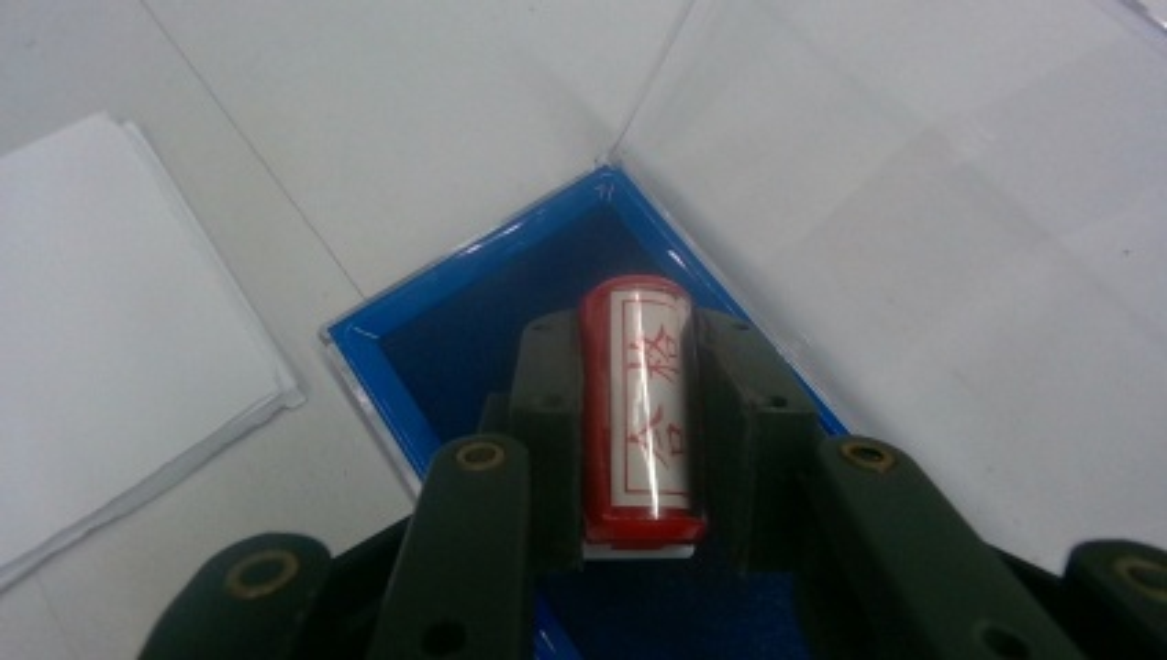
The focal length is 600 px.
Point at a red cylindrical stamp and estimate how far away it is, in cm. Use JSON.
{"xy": [642, 515], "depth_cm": 8.9}
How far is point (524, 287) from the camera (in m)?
0.142
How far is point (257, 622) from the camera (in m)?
0.052
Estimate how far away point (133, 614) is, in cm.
12.7
